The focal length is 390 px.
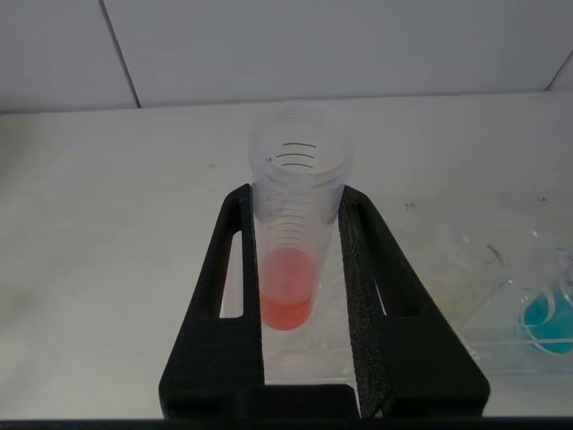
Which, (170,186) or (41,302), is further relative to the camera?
(170,186)

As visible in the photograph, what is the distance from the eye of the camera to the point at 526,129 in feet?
1.19

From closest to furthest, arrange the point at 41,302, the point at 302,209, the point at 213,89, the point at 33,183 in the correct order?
the point at 302,209
the point at 41,302
the point at 33,183
the point at 213,89

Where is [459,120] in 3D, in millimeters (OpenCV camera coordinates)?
(161, -88, 368)

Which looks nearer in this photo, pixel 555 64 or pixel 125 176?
pixel 125 176

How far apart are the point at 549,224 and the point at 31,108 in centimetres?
46.8

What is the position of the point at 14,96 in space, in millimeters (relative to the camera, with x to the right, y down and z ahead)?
(-258, -112, 347)

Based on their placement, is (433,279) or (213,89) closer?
(433,279)

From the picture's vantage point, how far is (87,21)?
298 mm

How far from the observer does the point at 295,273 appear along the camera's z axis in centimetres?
14.0

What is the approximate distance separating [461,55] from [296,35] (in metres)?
0.15

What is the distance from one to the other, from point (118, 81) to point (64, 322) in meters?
0.22

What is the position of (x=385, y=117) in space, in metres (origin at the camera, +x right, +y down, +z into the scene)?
(0.093, -0.092, 0.369)

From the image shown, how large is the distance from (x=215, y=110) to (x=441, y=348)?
1.107 feet

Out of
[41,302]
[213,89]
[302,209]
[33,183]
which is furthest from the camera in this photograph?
[213,89]

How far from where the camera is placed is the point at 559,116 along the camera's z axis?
37.4 cm

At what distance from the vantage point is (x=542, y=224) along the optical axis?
0.995 feet

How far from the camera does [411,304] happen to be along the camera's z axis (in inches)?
3.37

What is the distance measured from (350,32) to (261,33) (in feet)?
0.24

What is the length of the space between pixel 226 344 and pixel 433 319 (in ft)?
0.14

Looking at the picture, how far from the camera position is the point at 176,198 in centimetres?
30.9

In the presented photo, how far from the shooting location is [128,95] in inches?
14.16

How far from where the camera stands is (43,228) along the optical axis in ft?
0.95
